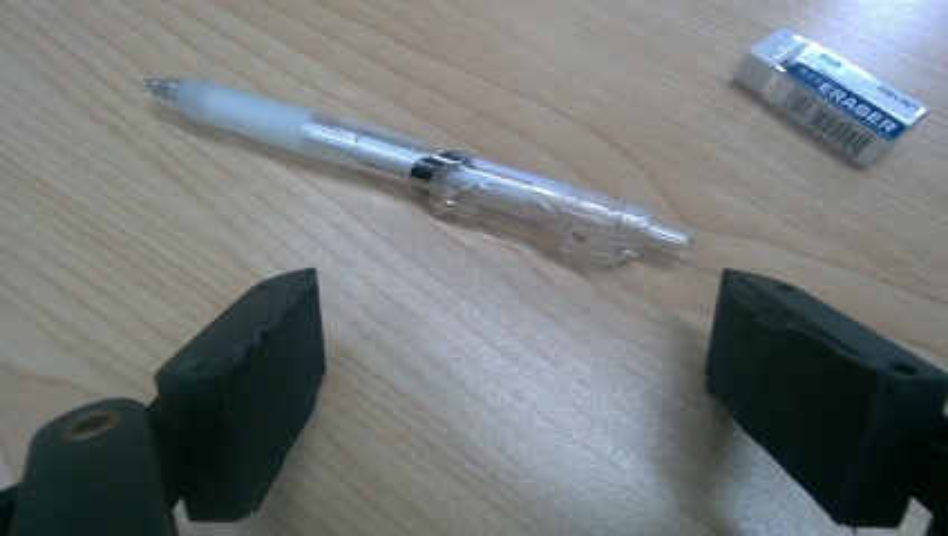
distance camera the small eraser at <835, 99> 125 mm
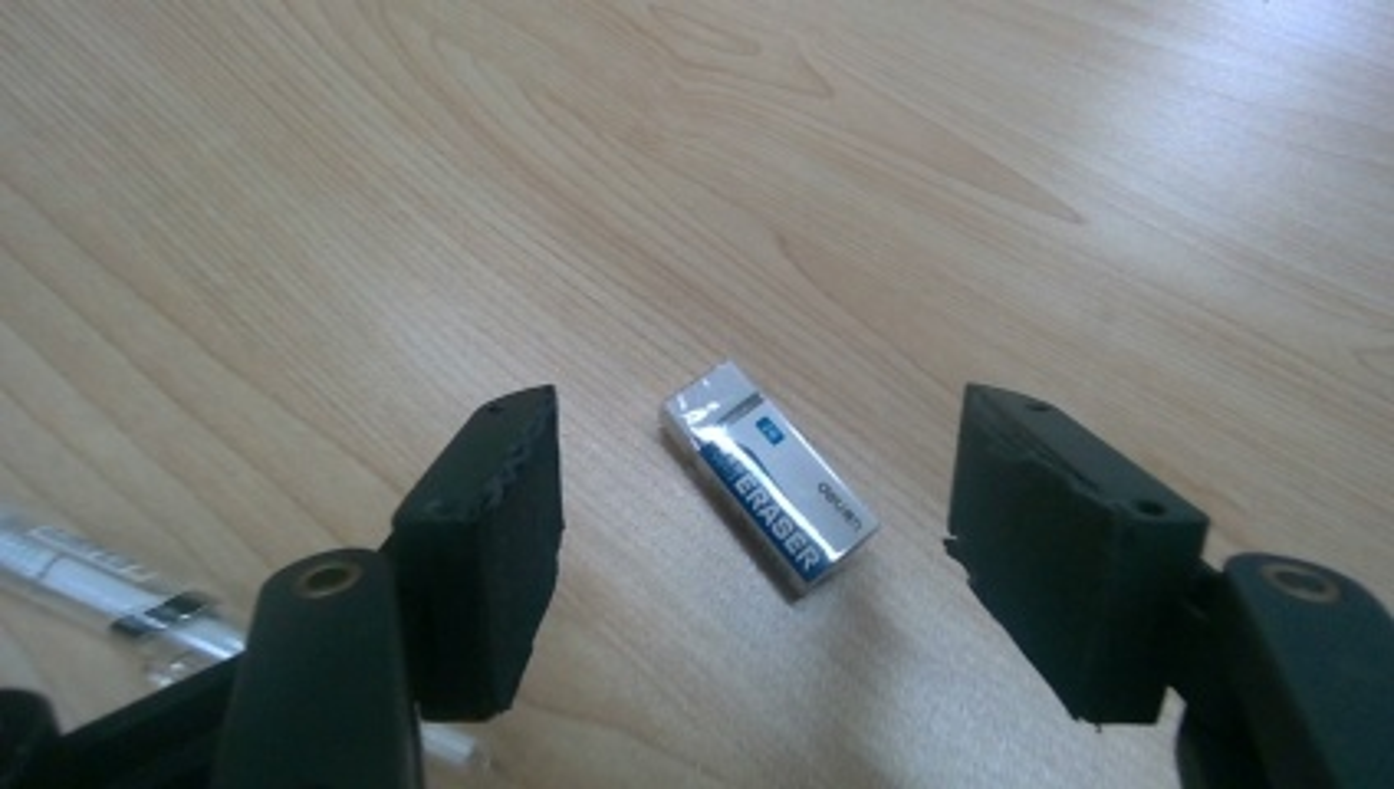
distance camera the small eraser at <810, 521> 127 mm
